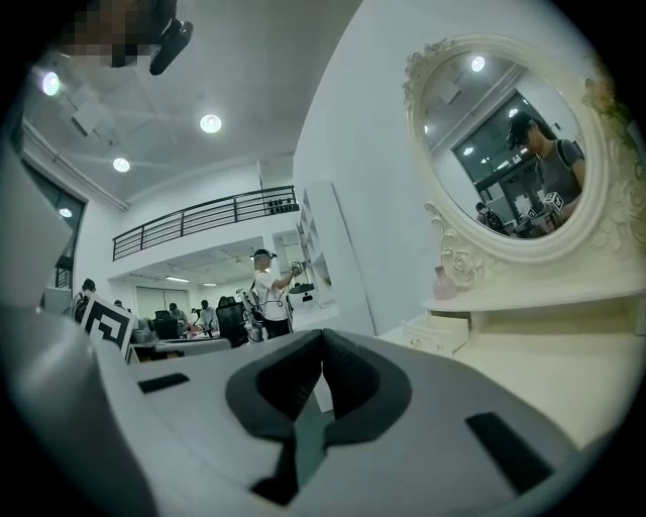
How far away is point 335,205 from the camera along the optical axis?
1260 millimetres

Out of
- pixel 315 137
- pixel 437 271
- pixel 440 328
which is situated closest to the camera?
pixel 440 328

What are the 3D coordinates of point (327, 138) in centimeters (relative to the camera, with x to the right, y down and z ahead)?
(4.9, -107.1, 117.8)

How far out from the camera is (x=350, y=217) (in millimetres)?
1120

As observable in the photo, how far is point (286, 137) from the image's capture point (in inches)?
132.99

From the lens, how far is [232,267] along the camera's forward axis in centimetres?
394.2

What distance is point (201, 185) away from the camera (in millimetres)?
3289

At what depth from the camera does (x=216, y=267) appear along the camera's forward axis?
376.0 centimetres

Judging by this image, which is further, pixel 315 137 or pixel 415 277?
pixel 315 137

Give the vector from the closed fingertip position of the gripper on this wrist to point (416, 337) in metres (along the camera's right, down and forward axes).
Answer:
(0.241, 0.148, 0.211)

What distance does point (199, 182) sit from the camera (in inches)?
129.55

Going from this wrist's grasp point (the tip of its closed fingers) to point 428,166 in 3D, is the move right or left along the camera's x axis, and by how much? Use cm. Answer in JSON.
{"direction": "right", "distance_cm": 36.9}

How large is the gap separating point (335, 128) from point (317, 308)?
1724 mm

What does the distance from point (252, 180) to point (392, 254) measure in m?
4.146

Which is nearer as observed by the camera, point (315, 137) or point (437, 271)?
point (437, 271)

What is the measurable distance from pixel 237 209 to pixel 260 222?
0.709 m

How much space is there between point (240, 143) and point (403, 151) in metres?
4.335

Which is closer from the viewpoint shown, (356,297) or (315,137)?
(356,297)

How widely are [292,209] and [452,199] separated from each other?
3.464 metres

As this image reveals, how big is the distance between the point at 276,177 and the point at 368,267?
389.7cm

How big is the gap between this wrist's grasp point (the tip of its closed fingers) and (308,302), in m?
2.212

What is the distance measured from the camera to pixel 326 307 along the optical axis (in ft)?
4.887

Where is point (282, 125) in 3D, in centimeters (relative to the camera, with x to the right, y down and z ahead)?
(-102.6, -336.9, 312.8)

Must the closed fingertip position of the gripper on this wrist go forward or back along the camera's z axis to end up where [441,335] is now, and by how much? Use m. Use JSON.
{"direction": "forward", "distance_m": 0.147}

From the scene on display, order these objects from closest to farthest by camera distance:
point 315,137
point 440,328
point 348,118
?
point 440,328, point 348,118, point 315,137

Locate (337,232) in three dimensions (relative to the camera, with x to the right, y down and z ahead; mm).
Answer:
(123, -194, 1202)

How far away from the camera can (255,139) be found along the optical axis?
10.433 ft
